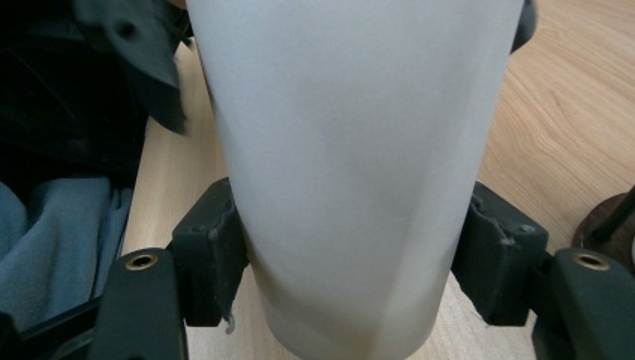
**Question:** Is the camera closer to the surface at 32,282 than to the surface at 235,189?
**Answer:** no

**Question:** Is the camera closer to the surface at 527,245 than to the surface at 60,162?
**Answer:** yes

**Question:** Is the camera closer to the surface at 225,293 than to the surface at 17,236?
**Answer:** yes

**Question:** What's the range from the camera to the surface at 610,65? Report lengths in mm.
**Answer:** 273 millimetres

